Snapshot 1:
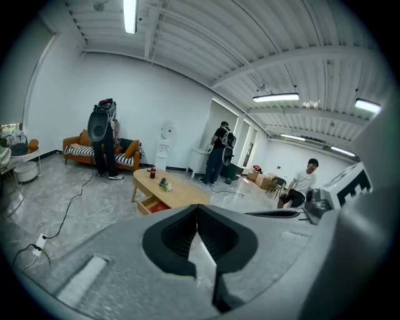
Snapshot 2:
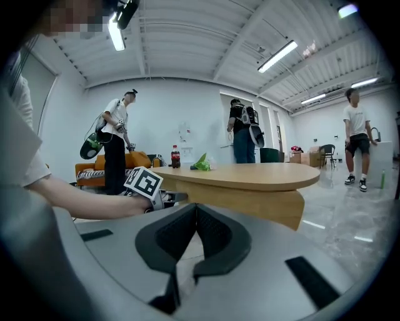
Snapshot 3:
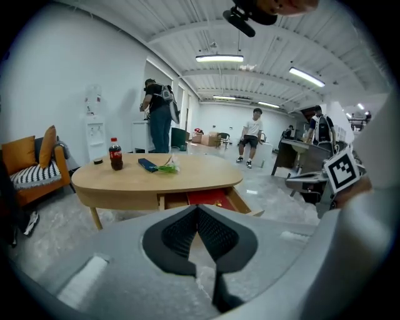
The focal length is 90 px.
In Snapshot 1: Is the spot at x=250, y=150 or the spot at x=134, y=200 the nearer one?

Looks like the spot at x=134, y=200.

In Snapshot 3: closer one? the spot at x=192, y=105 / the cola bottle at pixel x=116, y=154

Should be the cola bottle at pixel x=116, y=154.

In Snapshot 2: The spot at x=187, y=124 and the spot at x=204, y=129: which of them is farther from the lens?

The spot at x=204, y=129 lies farther out.

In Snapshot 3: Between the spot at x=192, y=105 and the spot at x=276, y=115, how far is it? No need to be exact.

Close to 5.0 meters.

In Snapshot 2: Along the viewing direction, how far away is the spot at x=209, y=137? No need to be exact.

The camera is 2.4 meters from the spot at x=209, y=137.

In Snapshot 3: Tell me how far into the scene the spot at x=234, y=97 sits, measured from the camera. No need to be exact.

4.3 meters or so.

